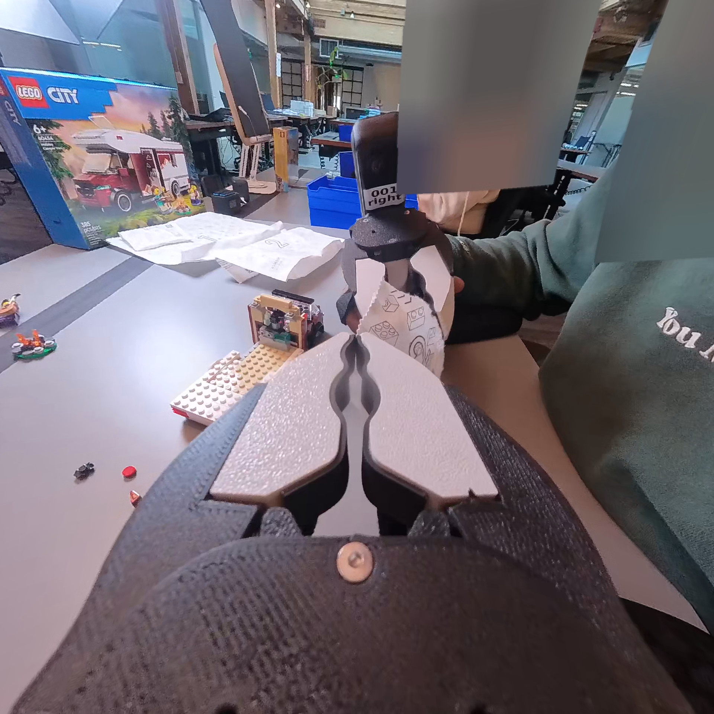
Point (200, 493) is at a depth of 64 millimeters.
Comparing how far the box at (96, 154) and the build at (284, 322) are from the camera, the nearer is the build.
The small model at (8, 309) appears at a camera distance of 331 millimeters.
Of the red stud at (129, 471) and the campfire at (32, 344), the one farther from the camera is the campfire.
